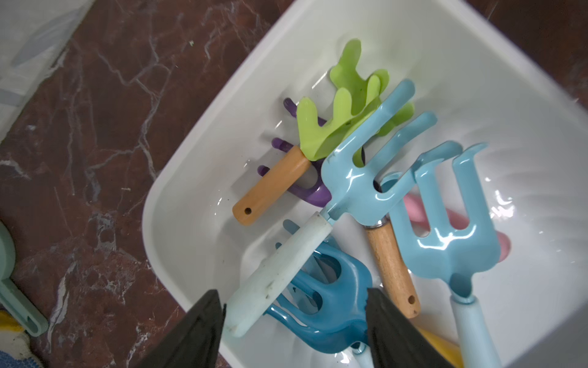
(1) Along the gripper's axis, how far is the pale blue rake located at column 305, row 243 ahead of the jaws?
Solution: About 54 millimeters
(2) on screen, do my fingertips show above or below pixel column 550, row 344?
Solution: Above
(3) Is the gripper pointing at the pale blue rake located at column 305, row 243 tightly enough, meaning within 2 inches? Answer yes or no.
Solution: Yes
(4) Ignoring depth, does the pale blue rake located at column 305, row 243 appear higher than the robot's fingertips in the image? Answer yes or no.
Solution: Yes
